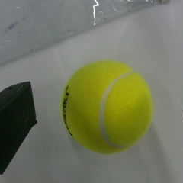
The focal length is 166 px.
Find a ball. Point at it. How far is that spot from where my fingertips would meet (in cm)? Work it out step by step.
Where the fingertips would meet: pixel (112, 101), depth ≈ 11.2 cm
Ball: pixel (107, 106), depth ≈ 9.4 cm
Forward = object depth - fingertip depth = 9.4 - 11.2 = -1.8 cm
Right of the fingertips ≈ -0.4 cm
Down from the fingertips ≈ 0.2 cm
Total distance = √(forward² + right² + down²) = √((-1.8)² + (-0.4)² + 0.2²) = 1.9 cm
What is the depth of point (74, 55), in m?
0.17
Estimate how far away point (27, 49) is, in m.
0.17
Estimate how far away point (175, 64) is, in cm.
16.2
